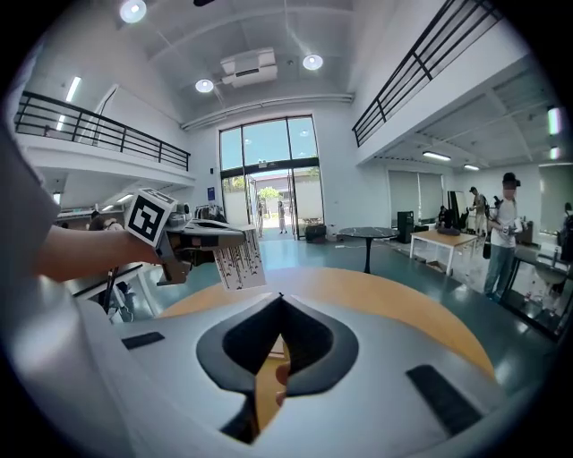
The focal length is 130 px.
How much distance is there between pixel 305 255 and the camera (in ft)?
9.66

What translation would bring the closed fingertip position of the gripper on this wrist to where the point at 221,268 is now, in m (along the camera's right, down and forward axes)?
(-0.110, 0.022, 0.133)

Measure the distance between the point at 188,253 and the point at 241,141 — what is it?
5035 millimetres

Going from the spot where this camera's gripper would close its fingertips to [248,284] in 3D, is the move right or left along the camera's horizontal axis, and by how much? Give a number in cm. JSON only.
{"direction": "left", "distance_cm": 6.2}

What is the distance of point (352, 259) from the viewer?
2.46m

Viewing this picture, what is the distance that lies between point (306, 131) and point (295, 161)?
1.12 m

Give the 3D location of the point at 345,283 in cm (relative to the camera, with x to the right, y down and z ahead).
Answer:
(25.0, 21.4, 48.9)

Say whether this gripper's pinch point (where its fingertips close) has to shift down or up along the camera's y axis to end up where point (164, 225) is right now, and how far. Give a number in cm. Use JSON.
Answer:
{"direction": "up", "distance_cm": 5.8}

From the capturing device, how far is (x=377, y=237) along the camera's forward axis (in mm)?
1241

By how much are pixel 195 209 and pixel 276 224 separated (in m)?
2.77

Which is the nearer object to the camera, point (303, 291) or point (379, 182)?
point (303, 291)

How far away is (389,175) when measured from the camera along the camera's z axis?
11.714 feet

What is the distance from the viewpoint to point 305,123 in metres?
3.74

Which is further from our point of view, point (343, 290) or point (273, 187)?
point (273, 187)

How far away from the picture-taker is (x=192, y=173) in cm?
404.7

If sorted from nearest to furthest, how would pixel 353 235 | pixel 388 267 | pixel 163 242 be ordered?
pixel 163 242, pixel 353 235, pixel 388 267

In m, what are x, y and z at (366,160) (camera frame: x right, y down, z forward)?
(2.295, -1.891, 3.094)

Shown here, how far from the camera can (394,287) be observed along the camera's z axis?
0.38 m

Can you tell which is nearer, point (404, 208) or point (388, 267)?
point (388, 267)

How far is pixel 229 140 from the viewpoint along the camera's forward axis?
4.04 metres

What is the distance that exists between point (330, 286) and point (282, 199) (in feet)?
13.60

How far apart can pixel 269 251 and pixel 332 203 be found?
2.33 metres

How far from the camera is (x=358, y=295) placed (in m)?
0.40

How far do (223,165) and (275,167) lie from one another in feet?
6.02

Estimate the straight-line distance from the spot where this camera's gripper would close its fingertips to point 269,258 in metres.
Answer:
2.98

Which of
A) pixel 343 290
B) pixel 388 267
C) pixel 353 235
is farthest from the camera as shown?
pixel 388 267

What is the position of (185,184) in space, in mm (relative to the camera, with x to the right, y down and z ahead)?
(-3160, -1471, 3728)
